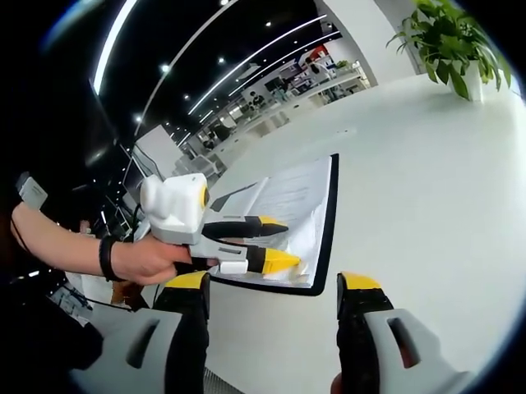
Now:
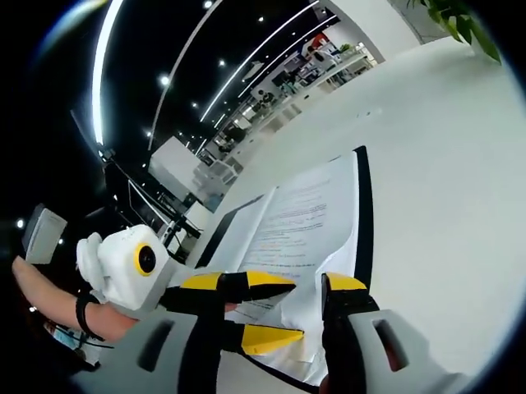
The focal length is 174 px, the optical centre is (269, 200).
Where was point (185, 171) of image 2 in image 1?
[166, 161]
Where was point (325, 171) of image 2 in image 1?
[308, 167]
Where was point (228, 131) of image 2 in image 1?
[214, 128]
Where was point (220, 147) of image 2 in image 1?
[205, 142]
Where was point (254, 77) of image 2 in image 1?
[248, 78]
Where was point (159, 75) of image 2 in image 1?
[160, 63]
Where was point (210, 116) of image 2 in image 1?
[199, 110]
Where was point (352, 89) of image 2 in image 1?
[338, 109]
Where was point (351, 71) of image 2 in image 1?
[343, 88]
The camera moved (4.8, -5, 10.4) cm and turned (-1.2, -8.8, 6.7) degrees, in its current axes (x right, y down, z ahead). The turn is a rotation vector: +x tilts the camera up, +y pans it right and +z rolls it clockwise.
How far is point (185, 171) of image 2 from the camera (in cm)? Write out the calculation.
Match in image 1: (166, 161)
Lens distortion: too large to triangulate
Estimated depth ≈ 419.9 cm
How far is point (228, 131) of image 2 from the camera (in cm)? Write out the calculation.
Match in image 1: (214, 128)
Lens distortion: too large to triangulate
Estimated depth ≈ 463.6 cm
